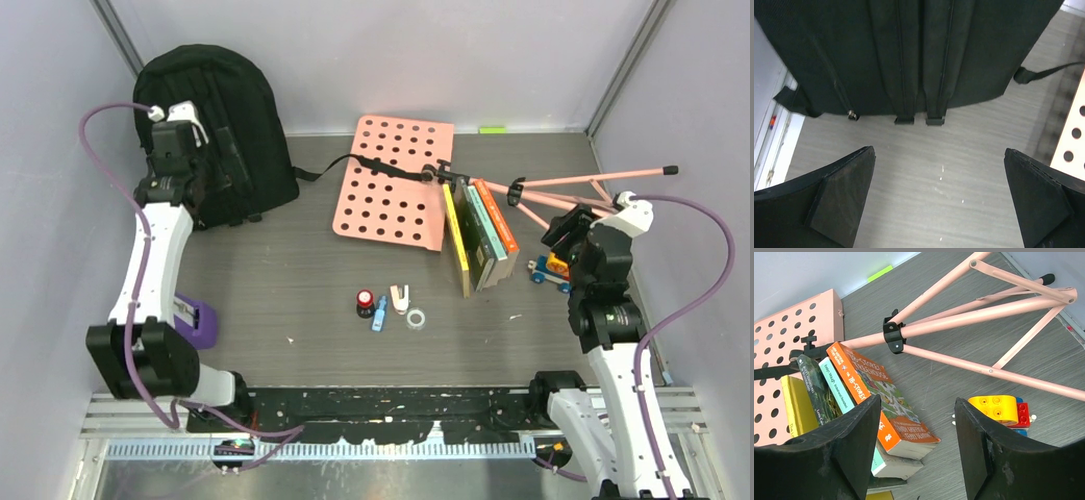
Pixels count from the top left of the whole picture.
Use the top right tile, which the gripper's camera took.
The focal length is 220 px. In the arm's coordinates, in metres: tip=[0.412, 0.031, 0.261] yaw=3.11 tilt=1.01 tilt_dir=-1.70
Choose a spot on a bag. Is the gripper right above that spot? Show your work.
Bag: at (878, 46)
Where the gripper would land: (919, 154)
Error right in the image ≈ -0.051 m
Error up in the image ≈ 0.107 m
Image right, in the arm's axes = (cos(yaw), sin(yaw)) = (cos(3.11), sin(3.11)) = (-1.000, 0.032)
Image up, in the arm's axes = (-sin(yaw), cos(yaw)) = (-0.032, -1.000)
Move = error right × image right + error up × image up = -0.051 × (-1.000, 0.032) + 0.107 × (-0.032, -1.000) = (0.048, -0.109) m
Goal = tip + move = (0.412, 0.031) + (0.048, -0.109) = (0.460, -0.078) m
Distance to move = √(0.048² + (-0.109)²) = 0.119 m
Lined up (within 0.02 m)? 0.119 ≥ 0.02, so no
